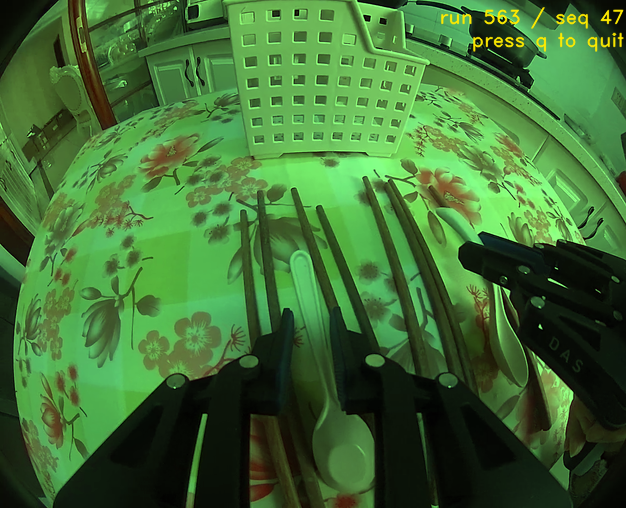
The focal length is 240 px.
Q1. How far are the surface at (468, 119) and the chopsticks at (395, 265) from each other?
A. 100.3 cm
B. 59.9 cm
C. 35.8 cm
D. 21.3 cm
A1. C

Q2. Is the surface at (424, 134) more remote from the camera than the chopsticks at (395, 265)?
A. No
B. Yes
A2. B

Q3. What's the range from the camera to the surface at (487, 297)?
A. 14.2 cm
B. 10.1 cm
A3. A

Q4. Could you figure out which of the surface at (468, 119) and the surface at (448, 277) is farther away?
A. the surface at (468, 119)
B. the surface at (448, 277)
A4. A

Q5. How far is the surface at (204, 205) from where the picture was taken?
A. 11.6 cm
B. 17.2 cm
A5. B

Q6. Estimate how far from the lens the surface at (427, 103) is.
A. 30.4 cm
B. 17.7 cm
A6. A

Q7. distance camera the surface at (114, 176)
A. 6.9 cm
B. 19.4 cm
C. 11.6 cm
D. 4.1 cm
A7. B

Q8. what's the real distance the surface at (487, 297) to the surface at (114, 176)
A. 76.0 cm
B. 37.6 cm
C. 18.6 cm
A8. B

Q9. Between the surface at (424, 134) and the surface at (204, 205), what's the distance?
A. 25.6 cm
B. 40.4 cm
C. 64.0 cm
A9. A

